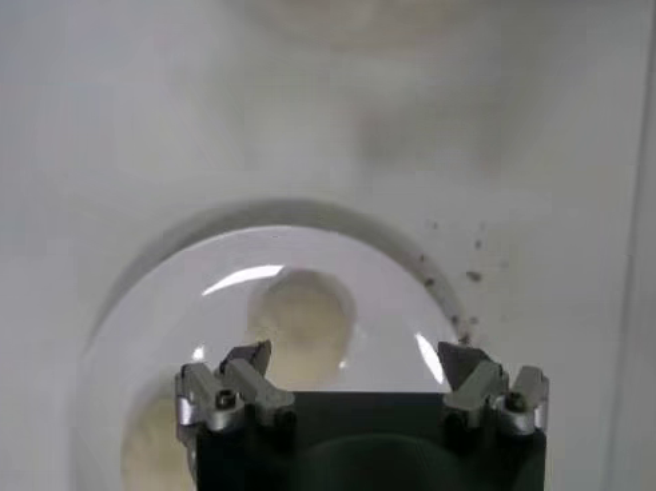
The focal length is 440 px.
Tell me how far into the scene the plate at column 384, row 286 sits, measured from the camera.
The plate at column 384, row 286 sits about 351 mm away.

Give the 3D distance separating the spot at column 567, row 258 and the plate at column 384, row 286.
It's about 164 mm.

Check: the spot at column 201, row 307 nearer than 700 mm to camera? Answer yes or no.
Yes

What's the depth of the spot at column 567, row 258 in this frame?
372 mm, roughly.

Next, the distance between the spot at column 95, row 68 and the spot at column 637, row 251.
Straight line: 476 mm.

I want to know how far the spot at column 631, row 126 is from the camera.
379 mm from the camera.

Give me the range from the camera to the spot at column 637, row 251.
It's about 379 mm away.

